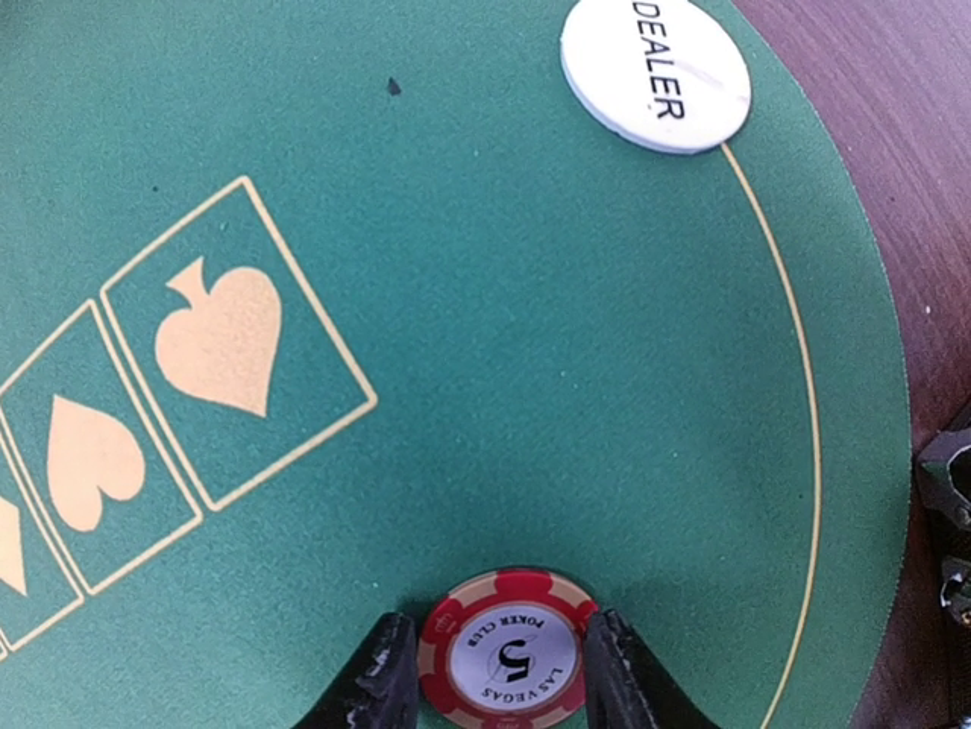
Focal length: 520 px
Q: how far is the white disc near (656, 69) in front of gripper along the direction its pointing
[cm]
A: Approx. 5.5 cm
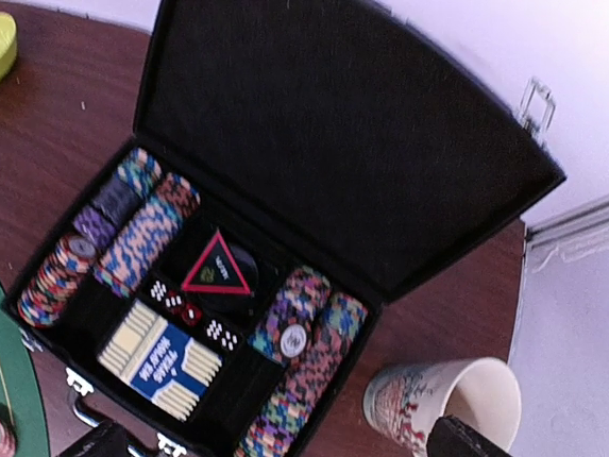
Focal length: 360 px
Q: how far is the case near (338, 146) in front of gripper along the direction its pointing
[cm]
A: Approx. 19.8 cm
